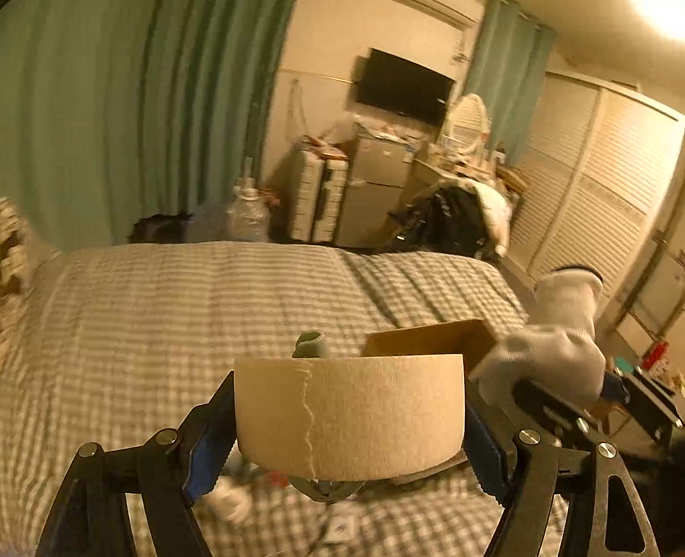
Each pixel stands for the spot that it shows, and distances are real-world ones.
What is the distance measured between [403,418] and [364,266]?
634mm

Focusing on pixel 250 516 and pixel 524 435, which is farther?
pixel 250 516

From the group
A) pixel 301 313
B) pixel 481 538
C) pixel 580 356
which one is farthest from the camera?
pixel 301 313

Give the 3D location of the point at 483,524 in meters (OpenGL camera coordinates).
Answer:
(0.157, -0.269, -0.221)

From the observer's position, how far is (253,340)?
0.463 metres

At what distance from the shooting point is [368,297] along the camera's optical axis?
2.015ft

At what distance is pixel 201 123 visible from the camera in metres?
1.739

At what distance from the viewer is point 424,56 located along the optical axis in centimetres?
176.4

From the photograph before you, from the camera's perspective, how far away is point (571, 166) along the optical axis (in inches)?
73.47

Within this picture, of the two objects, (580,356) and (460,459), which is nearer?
(580,356)

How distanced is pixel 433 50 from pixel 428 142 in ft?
2.595

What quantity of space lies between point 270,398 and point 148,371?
410 mm

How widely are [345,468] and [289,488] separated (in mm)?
317

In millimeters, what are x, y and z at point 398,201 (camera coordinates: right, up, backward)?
(399, 550, -2076)

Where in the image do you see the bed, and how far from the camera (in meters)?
[163,314], 0.451 meters

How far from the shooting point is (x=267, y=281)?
57.3 cm

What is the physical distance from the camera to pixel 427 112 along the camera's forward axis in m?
2.011

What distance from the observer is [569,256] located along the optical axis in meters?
1.952
